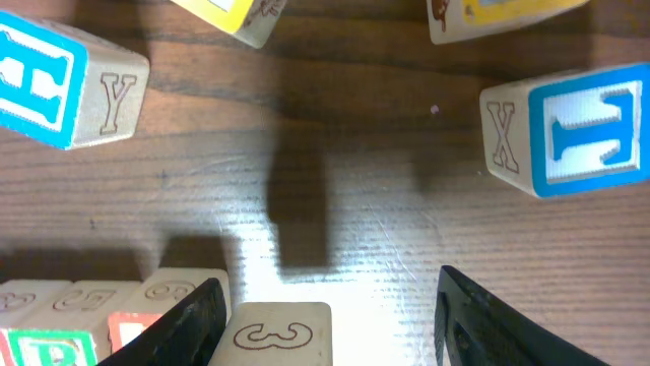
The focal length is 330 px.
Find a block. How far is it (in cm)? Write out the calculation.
Pixel: (565, 123)
Opposite edges: (562, 74), (578, 192)
Size in the image = sqrt((578 - 562)^2 + (192 - 74)^2) = 119 px
True size ≈ 3.1 cm
Distance from the camera = focal length * true size / size in the image = 330 * 3.1 / 119 = 8.6 cm
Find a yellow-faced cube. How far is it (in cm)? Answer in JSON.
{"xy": [245, 18], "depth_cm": 8.3}
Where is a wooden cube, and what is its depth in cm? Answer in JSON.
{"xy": [463, 19], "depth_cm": 8.0}
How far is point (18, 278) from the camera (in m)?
0.140
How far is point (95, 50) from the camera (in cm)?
9.1
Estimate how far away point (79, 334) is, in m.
0.109
